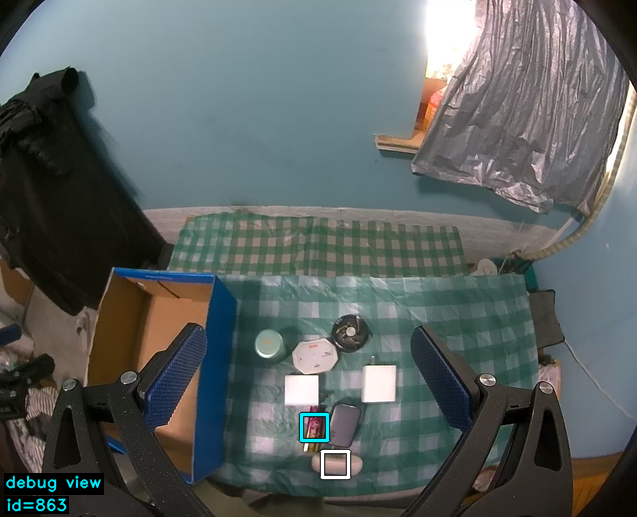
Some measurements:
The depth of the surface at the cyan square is 305 mm.
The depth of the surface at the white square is 252 mm.
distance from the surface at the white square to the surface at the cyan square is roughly 70 mm
